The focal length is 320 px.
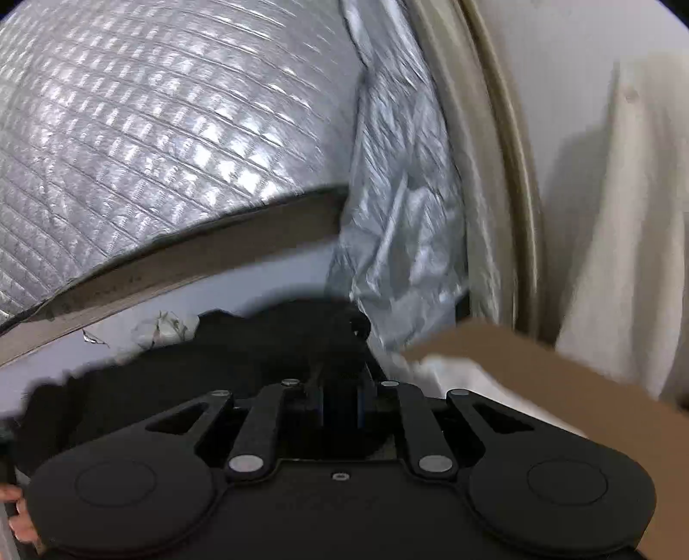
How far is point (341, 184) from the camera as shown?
0.668 metres

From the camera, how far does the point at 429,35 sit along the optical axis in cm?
59.3

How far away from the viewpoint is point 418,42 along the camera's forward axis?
61.9 cm

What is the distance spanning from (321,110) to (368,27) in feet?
1.151

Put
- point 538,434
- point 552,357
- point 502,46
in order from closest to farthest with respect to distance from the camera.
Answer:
point 538,434
point 552,357
point 502,46

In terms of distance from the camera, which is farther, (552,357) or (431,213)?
(431,213)

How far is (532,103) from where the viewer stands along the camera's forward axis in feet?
2.173

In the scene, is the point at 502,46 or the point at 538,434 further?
the point at 502,46

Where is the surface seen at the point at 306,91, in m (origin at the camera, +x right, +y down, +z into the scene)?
(-0.066, -0.435, 0.580)

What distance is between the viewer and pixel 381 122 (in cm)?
71.4

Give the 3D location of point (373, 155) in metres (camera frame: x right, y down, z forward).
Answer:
(0.089, -0.354, 0.745)

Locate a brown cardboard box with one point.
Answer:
[560, 388]

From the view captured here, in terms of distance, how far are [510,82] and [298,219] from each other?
736 millimetres

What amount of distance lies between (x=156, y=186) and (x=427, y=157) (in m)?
0.612

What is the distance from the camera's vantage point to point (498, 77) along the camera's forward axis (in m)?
0.622

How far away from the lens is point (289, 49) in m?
0.549

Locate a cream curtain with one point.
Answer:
(625, 216)

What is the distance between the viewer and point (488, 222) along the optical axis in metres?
0.744

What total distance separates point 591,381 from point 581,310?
18.3 cm
